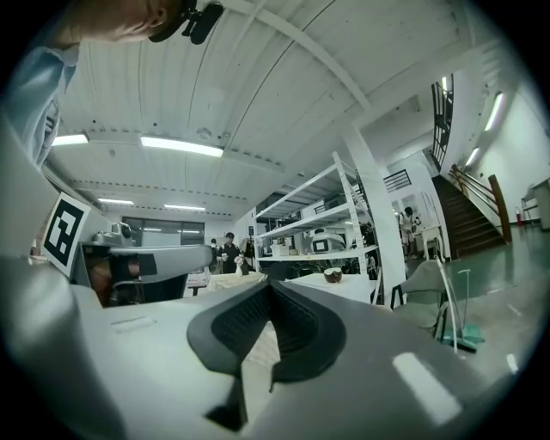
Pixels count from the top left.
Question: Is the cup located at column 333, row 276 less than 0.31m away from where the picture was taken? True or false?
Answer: False

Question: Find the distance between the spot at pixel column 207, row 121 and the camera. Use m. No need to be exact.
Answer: Its depth is about 1.43m.

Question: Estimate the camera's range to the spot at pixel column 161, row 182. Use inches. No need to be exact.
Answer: 100in from the camera.

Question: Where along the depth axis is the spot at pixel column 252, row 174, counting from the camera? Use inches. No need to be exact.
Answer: Estimated at 113in.

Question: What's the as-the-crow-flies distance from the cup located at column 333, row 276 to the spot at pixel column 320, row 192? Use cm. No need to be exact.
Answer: Close to 138cm.

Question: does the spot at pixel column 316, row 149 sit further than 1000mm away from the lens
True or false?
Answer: True

